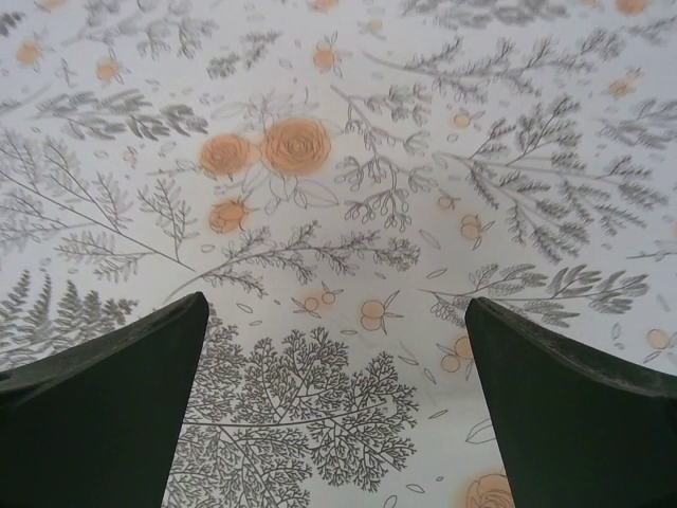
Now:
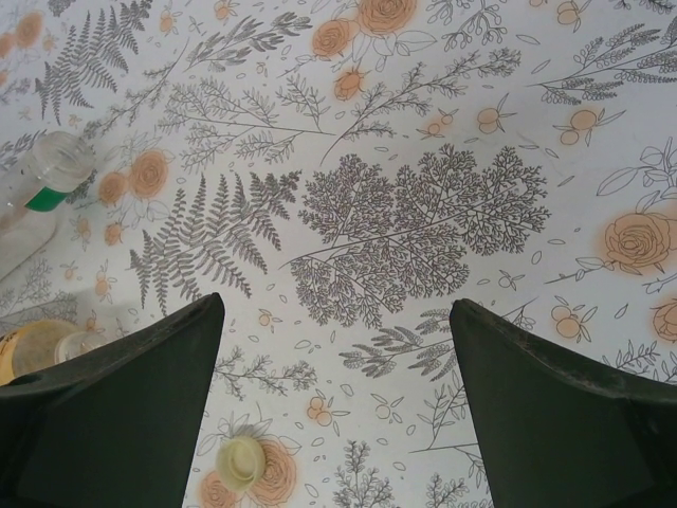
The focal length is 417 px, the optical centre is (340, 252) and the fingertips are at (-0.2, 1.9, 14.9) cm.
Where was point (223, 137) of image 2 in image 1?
[49, 221]
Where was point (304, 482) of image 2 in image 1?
out of view
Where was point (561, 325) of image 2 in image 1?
out of view
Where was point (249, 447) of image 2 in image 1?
out of view
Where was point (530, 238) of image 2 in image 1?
[388, 476]
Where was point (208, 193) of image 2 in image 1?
out of view
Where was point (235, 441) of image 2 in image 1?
out of view
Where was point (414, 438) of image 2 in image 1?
out of view
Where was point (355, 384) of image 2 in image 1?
out of view
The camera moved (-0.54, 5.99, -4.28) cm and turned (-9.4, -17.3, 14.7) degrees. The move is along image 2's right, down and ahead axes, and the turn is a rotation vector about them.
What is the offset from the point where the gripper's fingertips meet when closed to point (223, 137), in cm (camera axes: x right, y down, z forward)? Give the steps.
Match in image 1: (49, 221)
Lens distortion: small
Without the rotation = (49, 221) rotated by (9.4, 17.3, -14.7) degrees = (198, 212)
Shift in y = 212 - 137 = 75 px
Pixels from centre = 212 - 252 = -40 px
Depth = (focal length * move down - pixels from centre * move ahead) / shift = (417 * 5.99 - (-40) * (-4.28)) / 75 = (2497.83 - 171.2) / 75 = 2326.63 / 75 = 31.0 cm
Right of the camera = (x - centre x) * depth / focal length = (223 - 340) * 31.0 / 417 = -8.7 cm
Down from the camera = (y - centre y) * depth / focal length = (137 - 252) * 31.0 / 417 = -8.5 cm
From the fingertips = (right, down, depth) - fingertips = (-8.7, -8.5, 31.0) - (-0.2, 1.9, 14.9) = (-8.5, -10.4, 16.1) cm
Between the fingers? no
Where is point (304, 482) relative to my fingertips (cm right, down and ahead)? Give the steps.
Match in image 1: out of view, so can't triangulate
Estimated depth ≈ 24.6 cm
Right of the camera ≈ -2.2 cm
Down from the camera ≈ 13.7 cm
From the fingertips = (right, down, depth) - fingertips = (-2.2, 13.7, 24.6) - (-0.2, 1.9, 14.9) = (-2.0, 11.8, 9.7) cm
Between the fingers? no
